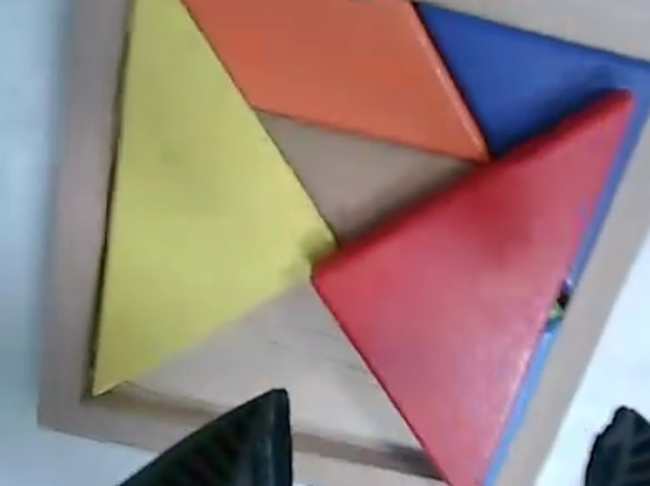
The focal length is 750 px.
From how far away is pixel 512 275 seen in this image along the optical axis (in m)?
0.161

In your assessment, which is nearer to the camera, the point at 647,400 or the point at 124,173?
the point at 124,173

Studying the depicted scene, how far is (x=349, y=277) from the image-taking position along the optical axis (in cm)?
16.0

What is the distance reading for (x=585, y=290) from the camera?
0.170 meters

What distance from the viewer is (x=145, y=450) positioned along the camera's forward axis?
18.9 centimetres

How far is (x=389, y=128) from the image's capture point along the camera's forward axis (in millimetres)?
156

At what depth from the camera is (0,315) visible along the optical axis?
0.185 metres

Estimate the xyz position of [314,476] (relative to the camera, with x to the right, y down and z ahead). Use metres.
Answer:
(-0.003, 0.060, 0.191)

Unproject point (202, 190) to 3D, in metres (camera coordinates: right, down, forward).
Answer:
(-0.026, -0.011, 0.158)

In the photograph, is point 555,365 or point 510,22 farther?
point 555,365

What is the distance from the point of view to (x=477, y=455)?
178 mm

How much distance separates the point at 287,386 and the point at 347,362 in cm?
1.7

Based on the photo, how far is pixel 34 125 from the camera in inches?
6.55

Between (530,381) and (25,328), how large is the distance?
0.123m

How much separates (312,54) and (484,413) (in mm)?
89

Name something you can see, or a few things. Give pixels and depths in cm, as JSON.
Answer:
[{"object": "red triangle", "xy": [479, 290], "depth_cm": 16.2}, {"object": "square wooden tray", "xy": [89, 148], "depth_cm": 16.3}, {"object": "yellow triangle", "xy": [189, 217], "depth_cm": 16.0}, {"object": "orange parallelogram", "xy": [312, 39], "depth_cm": 15.0}]

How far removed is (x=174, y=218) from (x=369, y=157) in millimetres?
43
